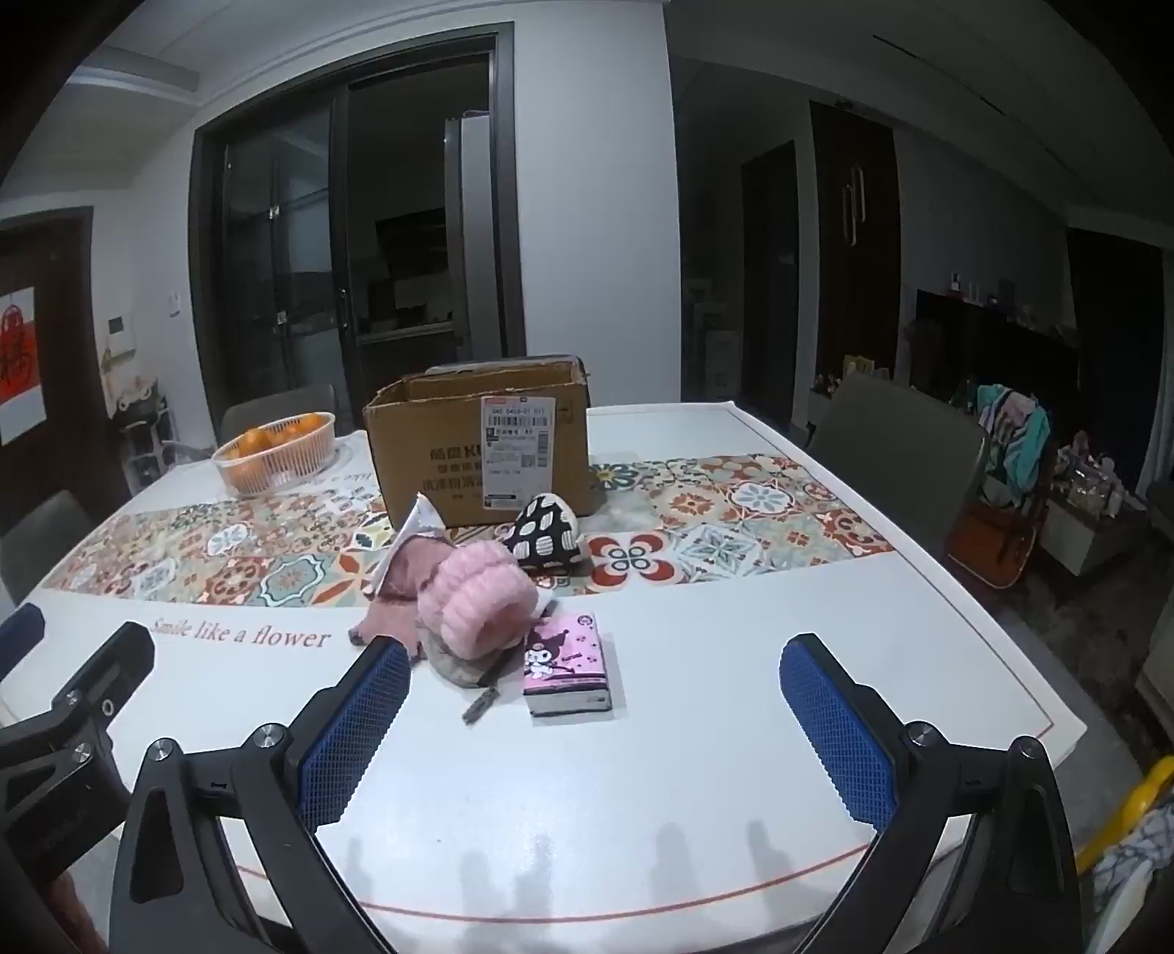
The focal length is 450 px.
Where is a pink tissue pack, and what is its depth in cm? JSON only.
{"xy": [564, 677], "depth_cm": 26.5}
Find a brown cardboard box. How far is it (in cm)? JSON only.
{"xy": [425, 419], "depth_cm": 42.7}
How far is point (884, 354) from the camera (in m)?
2.389
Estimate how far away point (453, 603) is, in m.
0.272
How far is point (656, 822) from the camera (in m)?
0.200
